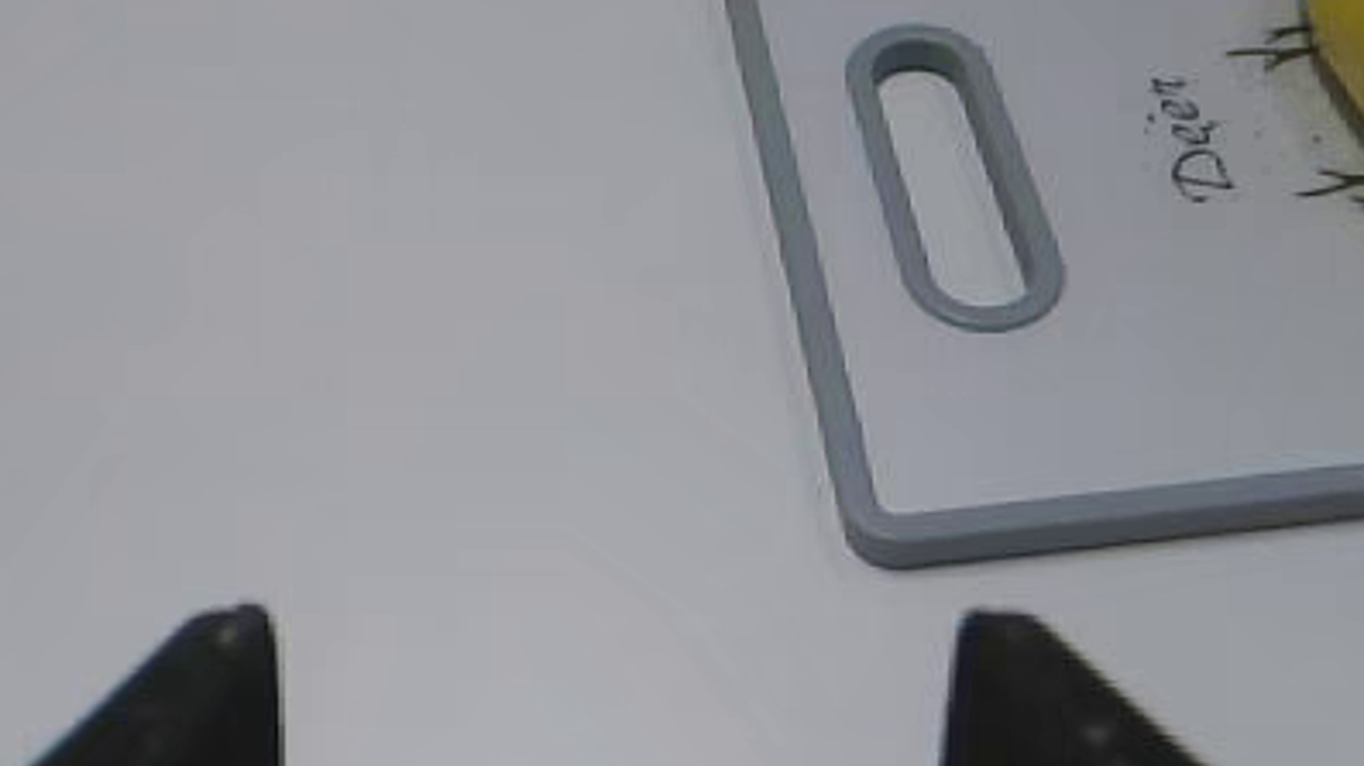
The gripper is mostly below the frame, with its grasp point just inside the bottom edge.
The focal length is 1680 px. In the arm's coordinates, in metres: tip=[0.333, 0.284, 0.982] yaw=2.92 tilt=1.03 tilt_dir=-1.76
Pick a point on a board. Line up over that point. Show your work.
Board: at (1121, 379)
Going straight down, the gripper lands: below the picture
Error right in the picture ≈ 0.118 m
Error up in the picture ≈ 0.187 m
Picture right, in the arm's axes = (cos(yaw), sin(yaw)) = (cos(2.92), sin(2.92)) = (-0.976, 0.220)
Picture up, in the arm's axes = (-sin(yaw), cos(yaw)) = (-0.220, -0.976)
Move = error right · picture right + error up · picture up = 0.118 · (-0.976, 0.220) + 0.187 · (-0.220, -0.976) = (-0.156, -0.157) m
New position = tip + move = (0.333, 0.284) + (-0.156, -0.157) = (0.177, 0.127) m
Length of the move = √((-0.156)² + (-0.157)²) = 0.221 m
Lined up to begin with (within 0.02 m)? 0.221 ≥ 0.02, so no
